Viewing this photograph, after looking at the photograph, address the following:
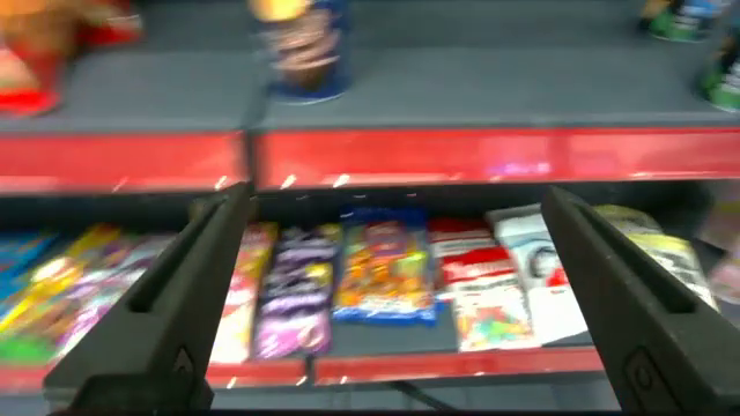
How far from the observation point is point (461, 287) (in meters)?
0.62

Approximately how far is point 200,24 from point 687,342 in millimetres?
497

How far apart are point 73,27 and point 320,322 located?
0.47 metres

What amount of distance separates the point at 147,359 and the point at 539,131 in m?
0.29

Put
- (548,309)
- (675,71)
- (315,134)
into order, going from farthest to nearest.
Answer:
(548,309) → (675,71) → (315,134)

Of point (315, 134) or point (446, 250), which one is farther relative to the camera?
point (446, 250)

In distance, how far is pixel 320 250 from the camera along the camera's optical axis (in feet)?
2.27

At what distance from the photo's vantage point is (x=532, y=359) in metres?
0.60

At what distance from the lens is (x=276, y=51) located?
11.15 inches

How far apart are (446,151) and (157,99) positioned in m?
0.24

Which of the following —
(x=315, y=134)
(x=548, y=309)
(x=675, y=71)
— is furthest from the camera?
(x=548, y=309)

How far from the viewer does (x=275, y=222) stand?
0.74m

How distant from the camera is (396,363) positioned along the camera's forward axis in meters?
0.58

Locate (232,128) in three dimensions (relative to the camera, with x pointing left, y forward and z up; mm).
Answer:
(101, 282, 65)

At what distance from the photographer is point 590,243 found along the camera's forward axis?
0.337 feet

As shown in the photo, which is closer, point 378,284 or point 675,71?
point 675,71

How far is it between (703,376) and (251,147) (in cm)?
27.4

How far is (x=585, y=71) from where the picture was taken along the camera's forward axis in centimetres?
34.8

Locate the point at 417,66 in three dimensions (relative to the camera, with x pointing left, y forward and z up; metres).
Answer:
(-0.046, 0.353, 0.139)

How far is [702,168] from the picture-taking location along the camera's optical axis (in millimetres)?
296

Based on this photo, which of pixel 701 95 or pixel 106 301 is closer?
pixel 701 95

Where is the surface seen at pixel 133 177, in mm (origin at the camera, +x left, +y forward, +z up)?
(182, 292, 30)

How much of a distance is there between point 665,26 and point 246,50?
17.09 inches
